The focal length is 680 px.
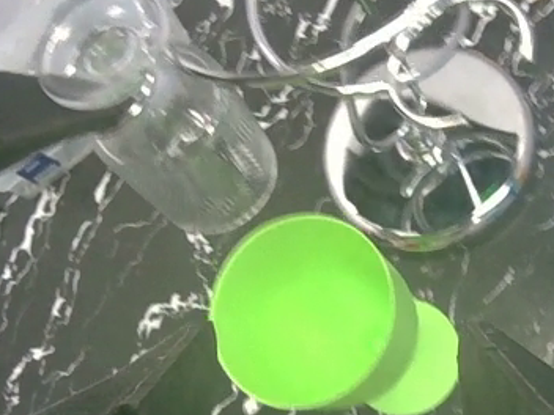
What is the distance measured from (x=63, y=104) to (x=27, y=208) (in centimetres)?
36.1

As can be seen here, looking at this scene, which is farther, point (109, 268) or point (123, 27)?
point (109, 268)

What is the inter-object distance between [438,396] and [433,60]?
22.2 cm

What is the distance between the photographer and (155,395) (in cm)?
10.6

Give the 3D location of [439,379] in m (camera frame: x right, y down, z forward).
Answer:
(0.100, 0.106, 0.407)

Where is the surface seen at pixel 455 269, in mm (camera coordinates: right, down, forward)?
(115, 40, 429)

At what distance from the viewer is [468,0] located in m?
0.476

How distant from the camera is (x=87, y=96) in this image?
0.891 feet

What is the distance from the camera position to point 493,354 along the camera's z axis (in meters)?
0.114

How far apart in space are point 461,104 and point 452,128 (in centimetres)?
1.7

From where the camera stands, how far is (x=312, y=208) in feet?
1.600

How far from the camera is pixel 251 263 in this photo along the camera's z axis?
0.313m

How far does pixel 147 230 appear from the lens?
54.3 cm

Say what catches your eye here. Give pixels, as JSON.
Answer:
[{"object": "upright green wine glass", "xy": [306, 312]}]

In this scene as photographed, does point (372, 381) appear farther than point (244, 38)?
No

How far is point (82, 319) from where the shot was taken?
0.541m

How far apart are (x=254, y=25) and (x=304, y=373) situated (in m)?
0.311
